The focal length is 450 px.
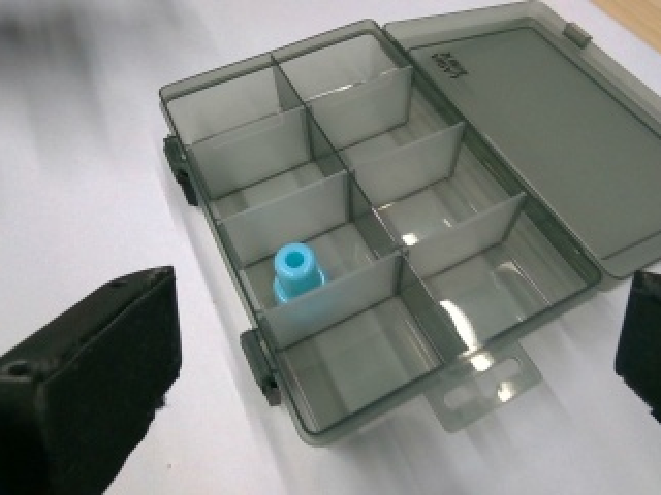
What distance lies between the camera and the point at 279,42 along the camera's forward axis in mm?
325

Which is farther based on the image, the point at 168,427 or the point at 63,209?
the point at 63,209

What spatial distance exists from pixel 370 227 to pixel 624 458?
5.61 inches

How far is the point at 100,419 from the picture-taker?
0.214 ft

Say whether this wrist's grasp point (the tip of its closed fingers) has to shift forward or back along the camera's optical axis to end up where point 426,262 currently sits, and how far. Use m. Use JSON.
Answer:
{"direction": "forward", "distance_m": 0.091}

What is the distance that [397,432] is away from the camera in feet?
0.612

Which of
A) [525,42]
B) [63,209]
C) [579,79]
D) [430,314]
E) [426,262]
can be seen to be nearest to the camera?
[430,314]

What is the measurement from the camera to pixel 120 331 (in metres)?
0.069

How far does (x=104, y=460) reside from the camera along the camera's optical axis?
0.066 m

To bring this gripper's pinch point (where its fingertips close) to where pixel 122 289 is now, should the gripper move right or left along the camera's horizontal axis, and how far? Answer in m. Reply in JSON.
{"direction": "left", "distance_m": 0.049}

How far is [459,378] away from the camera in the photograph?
16.1 cm

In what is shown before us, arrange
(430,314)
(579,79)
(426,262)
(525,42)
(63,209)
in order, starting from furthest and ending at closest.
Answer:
(525,42) > (579,79) > (63,209) > (426,262) > (430,314)

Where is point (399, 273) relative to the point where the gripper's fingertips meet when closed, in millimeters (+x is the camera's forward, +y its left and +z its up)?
(84, -16, -5)

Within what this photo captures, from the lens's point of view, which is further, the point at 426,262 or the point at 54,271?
the point at 54,271

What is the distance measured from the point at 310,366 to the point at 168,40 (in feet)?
0.879

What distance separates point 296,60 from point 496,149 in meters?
0.124

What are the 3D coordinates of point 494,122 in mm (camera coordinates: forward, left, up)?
(264, -99, 75)

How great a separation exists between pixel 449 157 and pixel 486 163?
25mm

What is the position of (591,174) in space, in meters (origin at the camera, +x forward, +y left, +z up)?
(0.241, -0.145, 0.041)

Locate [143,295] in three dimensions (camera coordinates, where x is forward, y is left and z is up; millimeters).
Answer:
(76, 31, -8)

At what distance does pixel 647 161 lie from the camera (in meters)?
0.243

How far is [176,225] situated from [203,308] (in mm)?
54

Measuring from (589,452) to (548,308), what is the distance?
0.065 meters

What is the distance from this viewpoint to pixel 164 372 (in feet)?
0.268

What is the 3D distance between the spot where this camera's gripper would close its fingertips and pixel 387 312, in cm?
10.4

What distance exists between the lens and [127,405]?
7.1 centimetres

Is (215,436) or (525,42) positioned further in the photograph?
(525,42)
